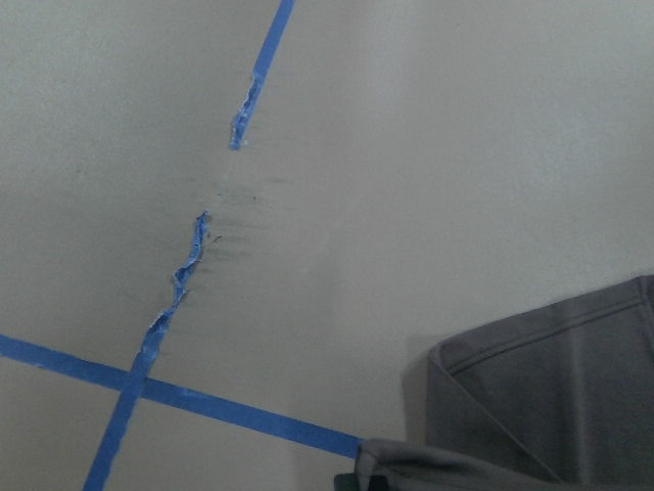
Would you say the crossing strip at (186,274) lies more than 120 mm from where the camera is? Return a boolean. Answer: true
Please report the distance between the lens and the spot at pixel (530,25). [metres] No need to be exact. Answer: The depth is 0.34 m.
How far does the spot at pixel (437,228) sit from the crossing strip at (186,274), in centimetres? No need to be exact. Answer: Around 15 cm, point to point.
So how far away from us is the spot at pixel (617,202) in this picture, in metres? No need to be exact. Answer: Around 0.29 m.
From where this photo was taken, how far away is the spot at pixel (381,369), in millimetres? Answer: Somewhere near 249 mm.
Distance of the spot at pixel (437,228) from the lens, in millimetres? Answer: Around 280 mm.
